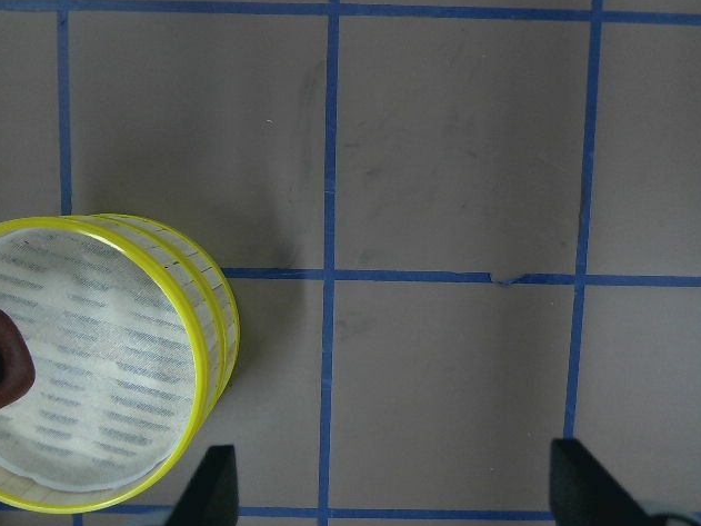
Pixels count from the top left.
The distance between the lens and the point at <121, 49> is 18.3 inches.
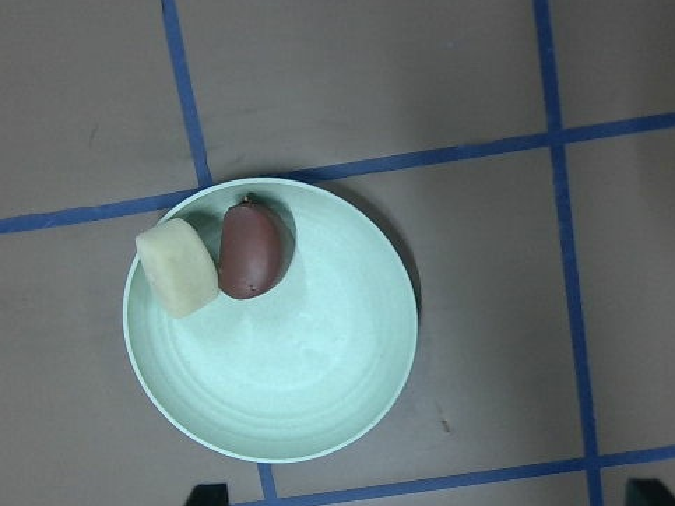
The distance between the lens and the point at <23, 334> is 19.2 inches.
